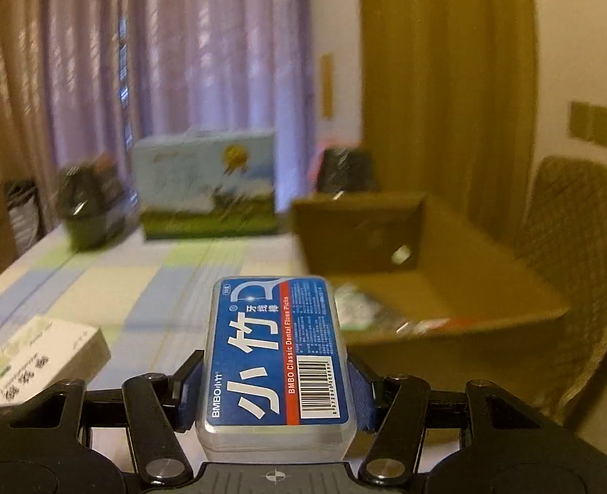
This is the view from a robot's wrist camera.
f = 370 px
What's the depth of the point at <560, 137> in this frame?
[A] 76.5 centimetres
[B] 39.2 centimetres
[A] 76.5 centimetres
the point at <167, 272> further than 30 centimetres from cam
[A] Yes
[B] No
[A] Yes
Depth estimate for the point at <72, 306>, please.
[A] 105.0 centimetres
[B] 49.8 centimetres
[B] 49.8 centimetres
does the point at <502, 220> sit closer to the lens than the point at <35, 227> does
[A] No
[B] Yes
[B] Yes
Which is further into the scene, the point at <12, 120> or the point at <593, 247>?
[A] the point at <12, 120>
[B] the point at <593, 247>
[A] the point at <12, 120>
